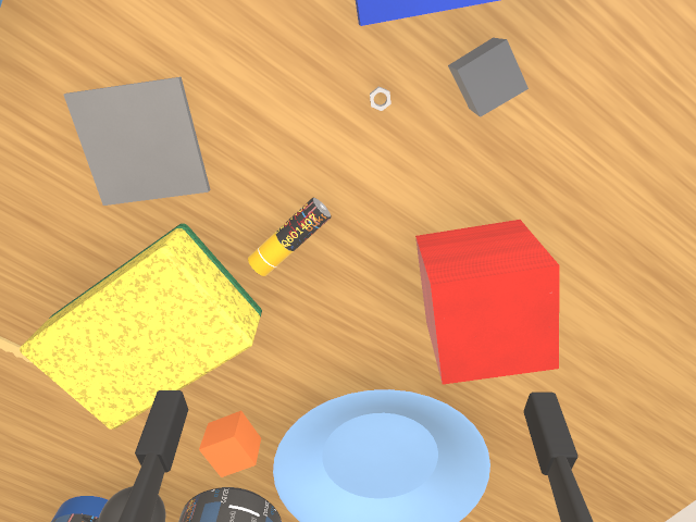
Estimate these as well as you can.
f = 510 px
Q1. closest to cam between the plate at (382, 461) and the sponge at (146, 328)? Answer in a sentence.
A1. Out of the plate at (382, 461) and the sponge at (146, 328), closest to the camera is the sponge.

Q2. How far is the tile at (139, 140) from me, looking through this camera? A rough figure will do. Answer in a sentence.
A2. The distance between the lens and the tile at (139, 140) is 25 cm.

Q3. What's the distance from my viewpoint to the block at (489, 301)? A rough figure will do. Answer in a sentence.
A3. Seen from the camera, the block at (489, 301) lies at a depth of 23 cm.

Q4. Is the battery at (289, 237) more remote from the camera than the spot at pixel (534, 483)? True or false?
A4. false

Q5. Depth check: which is nearer the camera, the spot at pixel (377, 318) or the spot at pixel (438, 313)? Answer in a sentence.
A5. Of the two, the spot at pixel (377, 318) and the spot at pixel (438, 313), the one nearest the camera is the spot at pixel (438, 313).

Q6. What's the as-the-crow-flies distance from the tile at (139, 140) to the sponge at (146, 328)? A rough figure will do. Answer in a sentence.
A6. The distance from the tile at (139, 140) to the sponge at (146, 328) is 10 cm.

